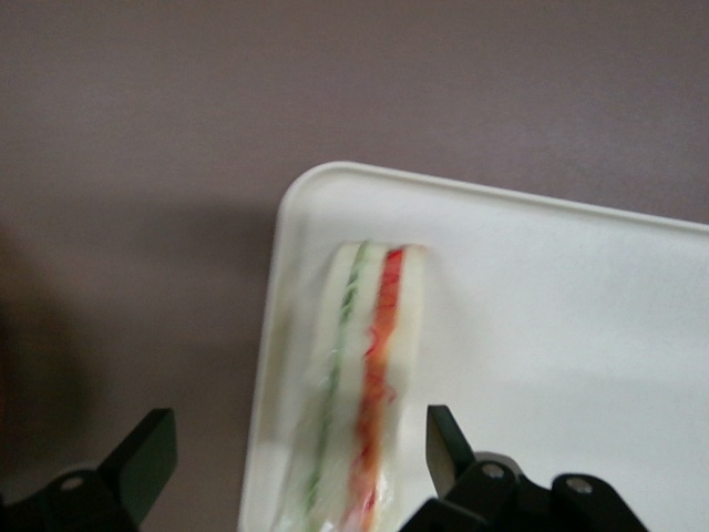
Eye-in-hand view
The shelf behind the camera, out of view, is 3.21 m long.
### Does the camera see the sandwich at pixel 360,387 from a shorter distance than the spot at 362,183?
yes

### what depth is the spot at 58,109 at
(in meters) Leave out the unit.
0.256

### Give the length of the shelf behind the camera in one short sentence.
The shelf behind the camera is 3.21 m long.

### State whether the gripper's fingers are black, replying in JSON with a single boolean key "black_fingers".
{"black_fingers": true}

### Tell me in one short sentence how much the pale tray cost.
I can't tell the tray's price from the photo.

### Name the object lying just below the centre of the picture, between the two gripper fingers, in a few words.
A wrapped sandwich

